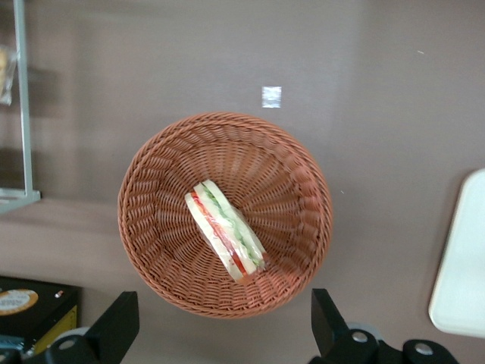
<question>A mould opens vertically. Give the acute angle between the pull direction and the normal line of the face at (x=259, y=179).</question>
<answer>4 deg.</answer>
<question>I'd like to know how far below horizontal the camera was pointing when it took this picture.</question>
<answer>81 deg.</answer>
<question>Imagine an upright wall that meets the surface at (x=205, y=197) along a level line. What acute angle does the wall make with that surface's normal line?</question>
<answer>44 deg.</answer>
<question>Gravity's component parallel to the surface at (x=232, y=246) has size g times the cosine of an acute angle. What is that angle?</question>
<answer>53 deg.</answer>
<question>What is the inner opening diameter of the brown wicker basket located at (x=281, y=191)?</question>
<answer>27.4 cm.</answer>
